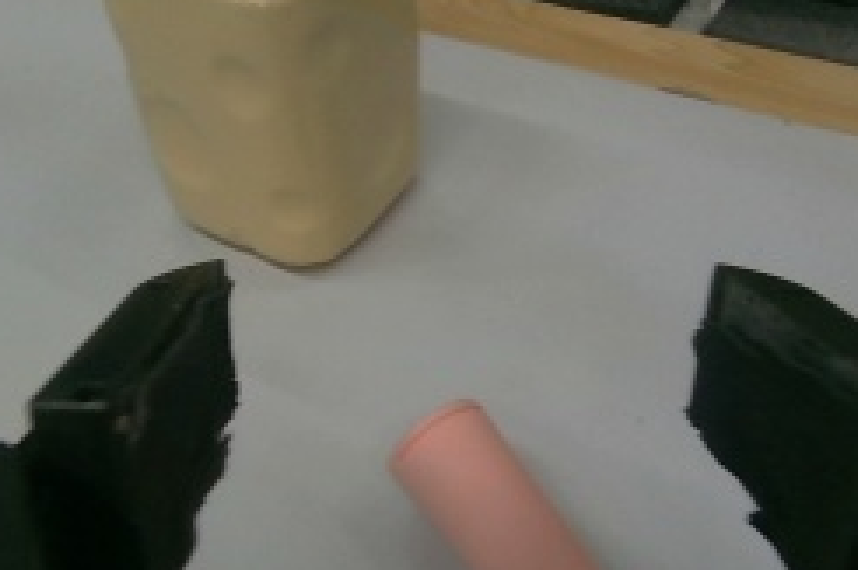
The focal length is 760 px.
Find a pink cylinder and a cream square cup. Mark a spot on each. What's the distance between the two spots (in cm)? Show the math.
Pink cylinder: at (457, 470), depth: about 18.9 cm
Cream square cup: at (288, 145), depth: about 23.8 cm
Difference across the image: about 10.1 cm
Depth difference = 23.8 - 18.9 = 4.9 cm
Straight-line distance = sqrt(difference across the image^2 + depth difference^2) = sqrt(10.1^2 + 4.9^2) = 11.2 cm
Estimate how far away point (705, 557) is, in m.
0.20
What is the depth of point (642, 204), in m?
0.30
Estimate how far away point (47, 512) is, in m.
0.07
